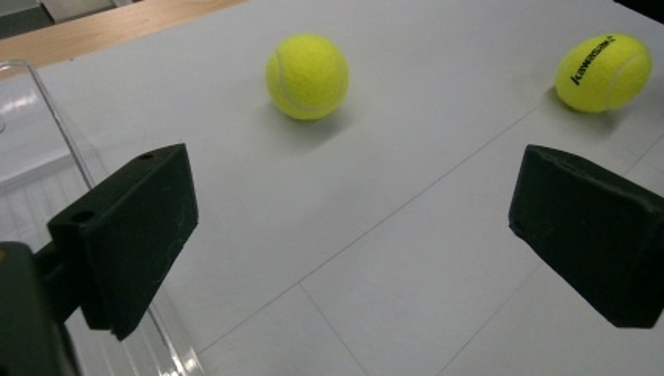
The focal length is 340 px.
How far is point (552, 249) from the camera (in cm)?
8.2
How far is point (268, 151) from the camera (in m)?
0.272
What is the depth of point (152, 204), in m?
0.074
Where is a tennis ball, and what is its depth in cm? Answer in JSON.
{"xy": [605, 66], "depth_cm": 28.0}
